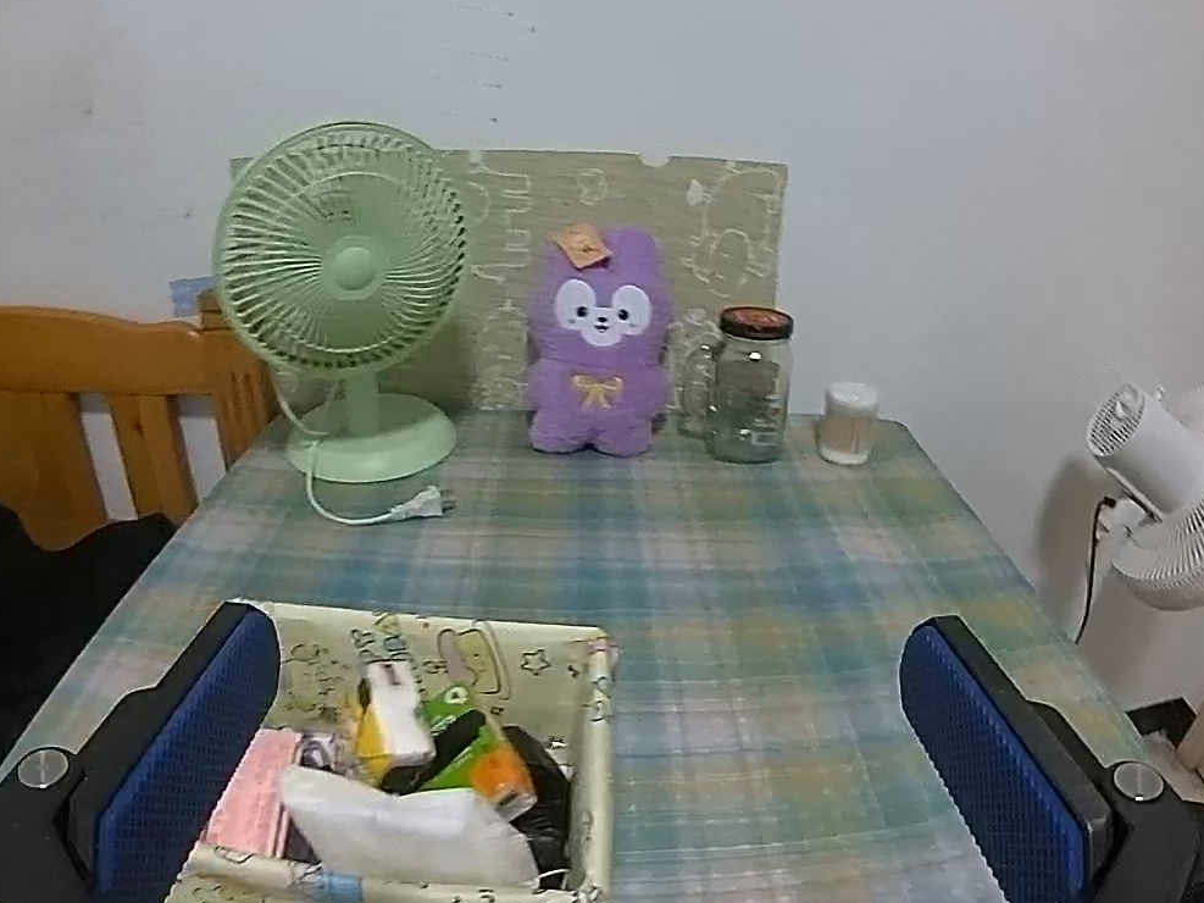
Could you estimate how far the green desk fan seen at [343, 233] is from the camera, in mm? ~552 mm
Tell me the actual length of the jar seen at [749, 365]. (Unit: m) ~0.150 m
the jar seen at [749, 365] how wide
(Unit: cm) ~8.5 cm
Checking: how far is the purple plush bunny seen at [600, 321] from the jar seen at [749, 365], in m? ~0.146 m
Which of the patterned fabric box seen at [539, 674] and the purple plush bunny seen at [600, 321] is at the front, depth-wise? the patterned fabric box
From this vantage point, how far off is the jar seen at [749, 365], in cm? ~69.4 cm
